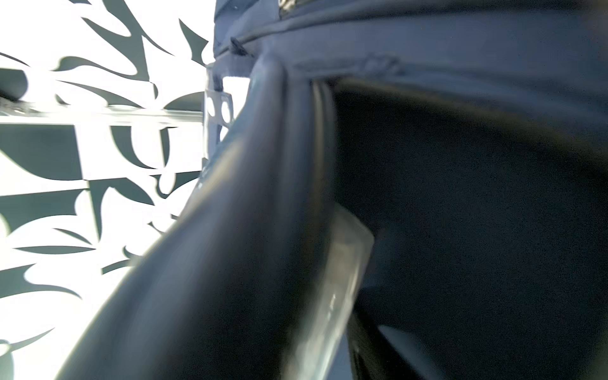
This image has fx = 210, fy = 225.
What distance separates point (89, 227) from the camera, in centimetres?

About 53.4 cm

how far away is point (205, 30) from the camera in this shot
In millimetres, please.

About 366 mm

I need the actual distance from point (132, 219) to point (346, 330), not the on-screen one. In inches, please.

About 26.8 in

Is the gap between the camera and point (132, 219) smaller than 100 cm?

Yes

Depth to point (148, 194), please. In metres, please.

About 0.595 m

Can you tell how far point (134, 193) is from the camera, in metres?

About 0.579 m

